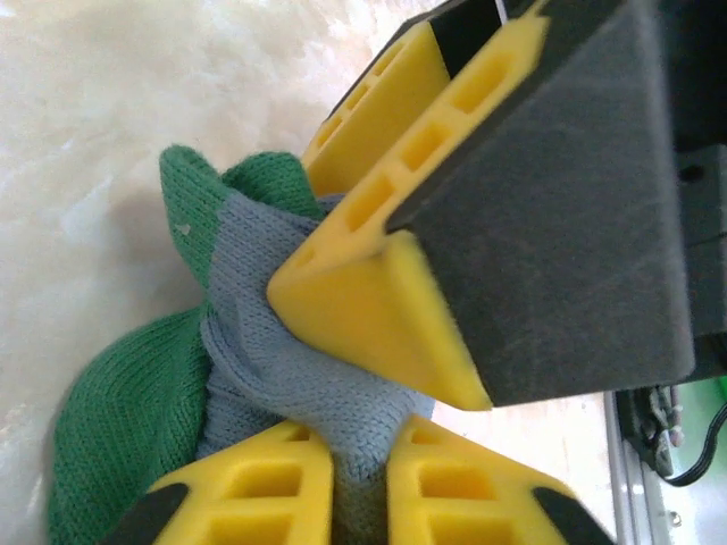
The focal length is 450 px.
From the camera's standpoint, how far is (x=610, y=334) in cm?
6.5

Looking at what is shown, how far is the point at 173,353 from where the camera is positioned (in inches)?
4.22

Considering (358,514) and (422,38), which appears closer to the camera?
(358,514)

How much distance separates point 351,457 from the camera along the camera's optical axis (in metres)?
0.070

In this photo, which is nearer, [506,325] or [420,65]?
[506,325]

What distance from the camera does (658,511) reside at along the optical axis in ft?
1.047

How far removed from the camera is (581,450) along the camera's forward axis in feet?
0.876

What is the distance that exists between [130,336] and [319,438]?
0.057 meters

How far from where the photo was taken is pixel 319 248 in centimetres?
7.4

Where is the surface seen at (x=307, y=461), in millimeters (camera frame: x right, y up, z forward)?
(-8, -29, 71)

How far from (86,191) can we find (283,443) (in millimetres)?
85

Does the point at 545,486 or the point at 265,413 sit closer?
the point at 545,486

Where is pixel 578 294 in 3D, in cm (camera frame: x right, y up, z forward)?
(3.1, -0.3, 6.1)

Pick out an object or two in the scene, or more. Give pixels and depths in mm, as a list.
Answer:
- bunched green-and-grey knitted sock (260, 363): 86 mm

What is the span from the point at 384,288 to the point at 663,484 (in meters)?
0.407

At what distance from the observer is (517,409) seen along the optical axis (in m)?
0.231

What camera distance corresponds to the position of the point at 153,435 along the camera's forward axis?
3.83 inches

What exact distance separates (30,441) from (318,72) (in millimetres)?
189
